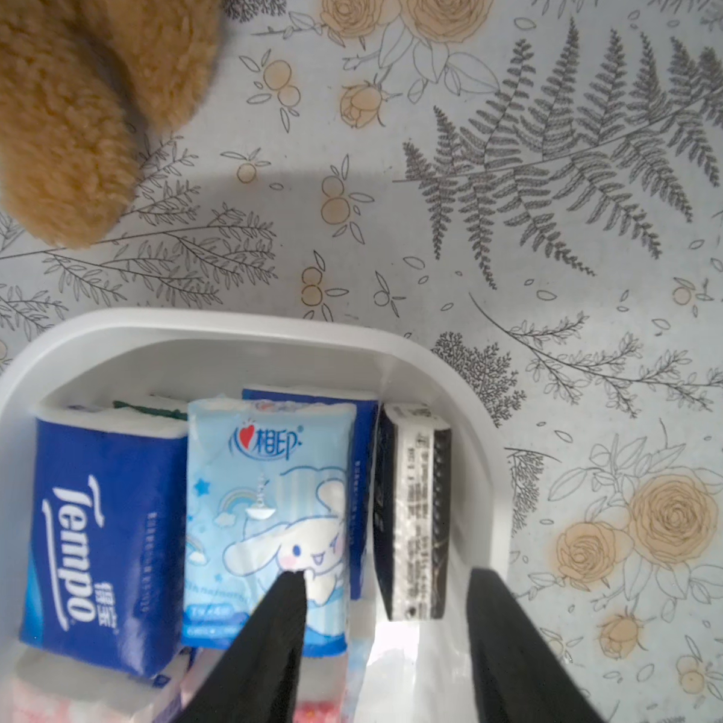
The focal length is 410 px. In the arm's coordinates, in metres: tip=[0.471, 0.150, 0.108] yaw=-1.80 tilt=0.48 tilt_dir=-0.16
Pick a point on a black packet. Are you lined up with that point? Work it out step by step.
Black packet: pixel (412, 507)
Where the gripper would land: (393, 528)
Gap right in the picture ≈ 0.007 m
Gap up in the picture ≈ 0.007 m
Picture right, in the arm's axes = (cos(yaw), sin(yaw)) = (cos(-1.80), sin(-1.80)) = (-0.227, -0.974)
Picture up, in the arm's axes = (-sin(yaw), cos(yaw)) = (0.974, -0.227)
Move = gap right × picture right + gap up × picture up = 0.007 × (-0.227, -0.974) + 0.007 × (0.974, -0.227) = (0.005, -0.008) m
New position = tip + move = (0.471, 0.150) + (0.005, -0.008) = (0.476, 0.142) m
Distance to move = √(0.005² + (-0.008)²) = 0.009 m
Lined up (within 0.02 m)? 0.009 < 0.02, so yes
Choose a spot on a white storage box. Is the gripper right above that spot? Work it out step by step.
White storage box: pixel (1, 407)
Where the gripper would land: (393, 528)
Gap right in the picture ≈ -0.118 m
Gap up in the picture ≈ 0.037 m
Picture right, in the arm's axes = (cos(yaw), sin(yaw)) = (cos(-1.80), sin(-1.80)) = (-0.227, -0.974)
Picture up, in the arm's axes = (-sin(yaw), cos(yaw)) = (0.974, -0.227)
Move = gap right × picture right + gap up × picture up = -0.118 × (-0.227, -0.974) + 0.037 × (0.974, -0.227) = (0.063, 0.107) m
New position = tip + move = (0.471, 0.150) + (0.063, 0.107) = (0.534, 0.257) m
Distance to move = √(0.063² + 0.107²) = 0.124 m
Lined up (within 0.02 m)? 0.124 ≥ 0.02, so no
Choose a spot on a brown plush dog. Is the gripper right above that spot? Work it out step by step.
Brown plush dog: pixel (50, 107)
Where the gripper would land: (393, 528)
Gap right in the picture ≈ -0.113 m
Gap up in the picture ≈ 0.128 m
Picture right, in the arm's axes = (cos(yaw), sin(yaw)) = (cos(-1.80), sin(-1.80)) = (-0.227, -0.974)
Picture up, in the arm's axes = (-sin(yaw), cos(yaw)) = (0.974, -0.227)
Move = gap right × picture right + gap up × picture up = -0.113 × (-0.227, -0.974) + 0.128 × (0.974, -0.227) = (0.150, 0.081) m
New position = tip + move = (0.471, 0.150) + (0.150, 0.081) = (0.621, 0.231) m
Distance to move = √(0.150² + 0.081²) = 0.170 m
Lined up (within 0.02 m)? 0.170 ≥ 0.02, so no
